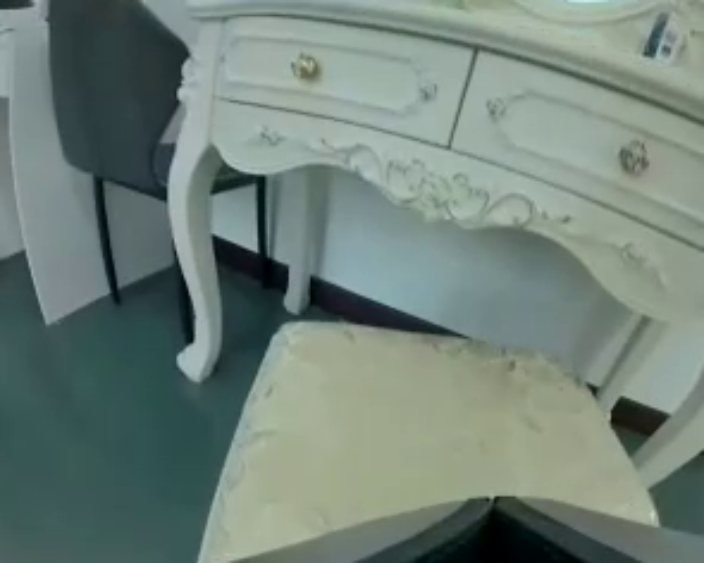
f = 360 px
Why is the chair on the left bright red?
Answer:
It isn't red; it's dark grey.
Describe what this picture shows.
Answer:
A white dressing table with carved trim and two visible drawers stands against a wall, with a cream-topped stool in front of it and a dark grey chair to the left.
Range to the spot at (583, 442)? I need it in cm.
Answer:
24.8 cm
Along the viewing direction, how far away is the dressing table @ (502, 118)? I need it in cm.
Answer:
35.9 cm
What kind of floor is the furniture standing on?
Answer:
The furniture stands on a smooth, dark green floor.
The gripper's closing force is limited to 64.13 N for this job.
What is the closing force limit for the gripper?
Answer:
The gripper's closing force is limited to 64.13 N.
